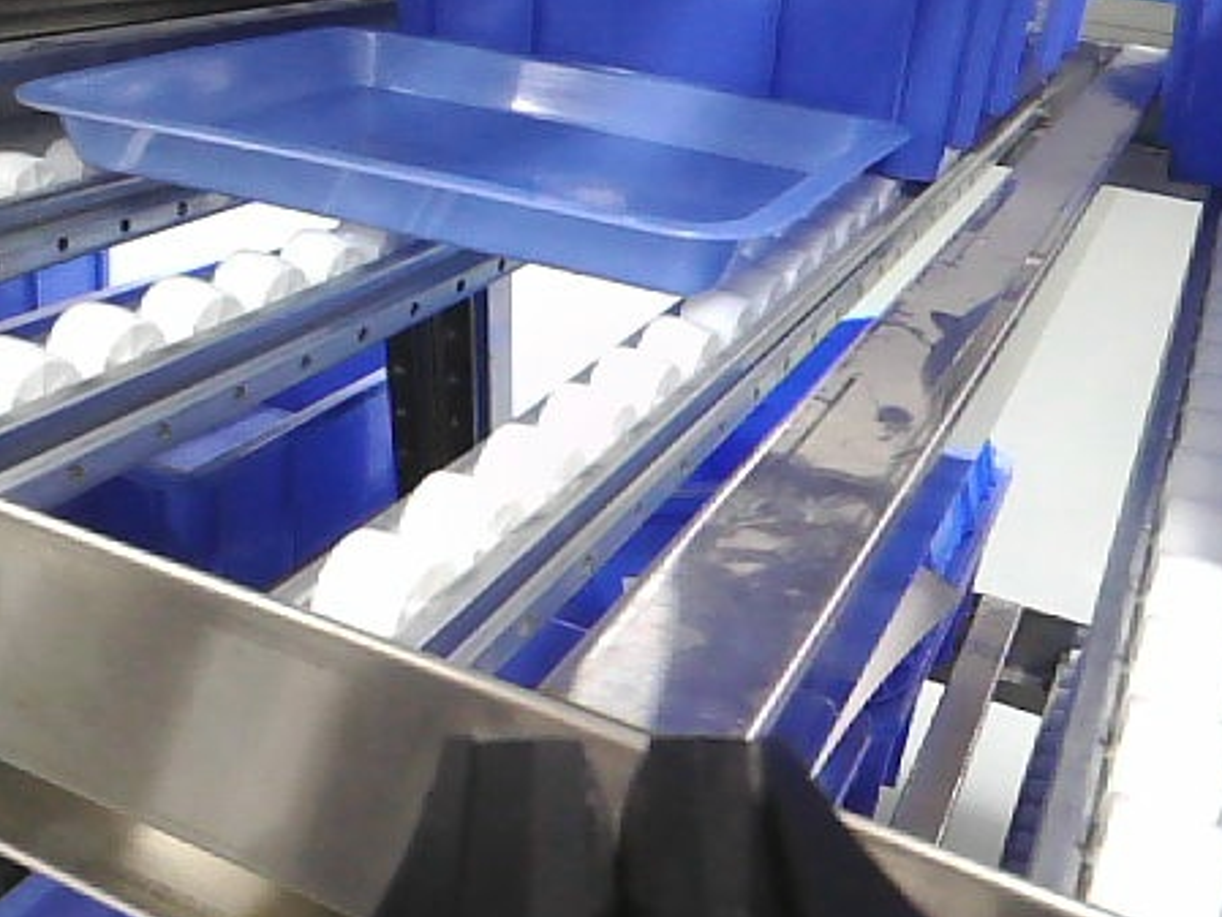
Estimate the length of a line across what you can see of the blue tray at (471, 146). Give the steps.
Actual size ≈ 31.6 cm
Edges: (77, 70), (809, 212)
Size in pixels = √((809 − 77)² + (212 − 70)²) = 746 px
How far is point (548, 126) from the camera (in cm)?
69.2
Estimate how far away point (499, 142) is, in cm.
66.2
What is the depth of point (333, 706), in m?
0.251
